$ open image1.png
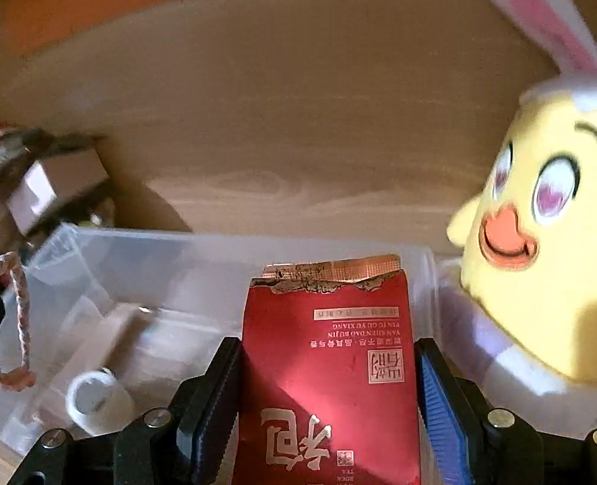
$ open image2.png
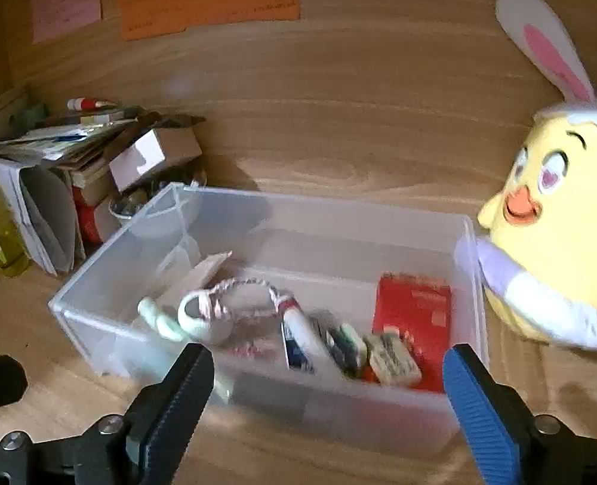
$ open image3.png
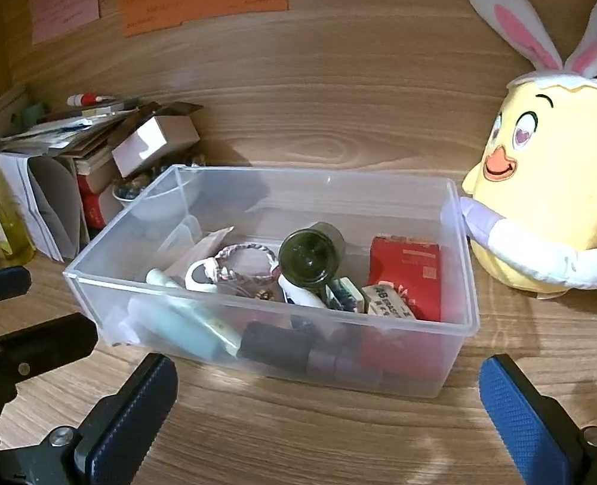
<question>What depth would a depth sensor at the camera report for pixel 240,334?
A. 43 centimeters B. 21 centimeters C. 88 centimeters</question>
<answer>B.</answer>
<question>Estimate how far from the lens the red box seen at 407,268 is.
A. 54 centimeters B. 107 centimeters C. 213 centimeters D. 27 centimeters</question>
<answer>D.</answer>
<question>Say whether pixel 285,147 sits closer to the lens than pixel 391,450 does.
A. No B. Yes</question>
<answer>A.</answer>
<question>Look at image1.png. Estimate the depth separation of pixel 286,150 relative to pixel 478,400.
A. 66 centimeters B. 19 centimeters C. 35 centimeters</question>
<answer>B.</answer>
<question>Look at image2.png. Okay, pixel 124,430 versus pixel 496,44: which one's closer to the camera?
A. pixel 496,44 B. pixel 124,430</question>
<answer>B.</answer>
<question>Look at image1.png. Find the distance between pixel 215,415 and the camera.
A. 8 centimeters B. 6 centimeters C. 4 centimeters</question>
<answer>A.</answer>
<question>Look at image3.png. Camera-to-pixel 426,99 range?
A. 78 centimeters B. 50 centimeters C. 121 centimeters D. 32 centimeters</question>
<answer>D.</answer>
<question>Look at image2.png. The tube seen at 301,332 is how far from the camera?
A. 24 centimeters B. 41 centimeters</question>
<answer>A.</answer>
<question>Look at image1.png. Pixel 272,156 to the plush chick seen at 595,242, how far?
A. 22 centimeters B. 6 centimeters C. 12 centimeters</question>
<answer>A.</answer>
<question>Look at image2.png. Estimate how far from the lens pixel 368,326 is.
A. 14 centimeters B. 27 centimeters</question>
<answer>B.</answer>
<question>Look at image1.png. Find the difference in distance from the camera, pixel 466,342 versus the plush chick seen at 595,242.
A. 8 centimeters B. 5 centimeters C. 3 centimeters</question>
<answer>C.</answer>
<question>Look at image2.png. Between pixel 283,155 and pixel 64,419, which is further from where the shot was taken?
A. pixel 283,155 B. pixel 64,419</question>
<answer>A.</answer>
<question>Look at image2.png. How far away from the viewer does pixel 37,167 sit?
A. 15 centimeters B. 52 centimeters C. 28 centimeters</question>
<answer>C.</answer>
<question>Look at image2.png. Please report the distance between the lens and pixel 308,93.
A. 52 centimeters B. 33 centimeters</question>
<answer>B.</answer>
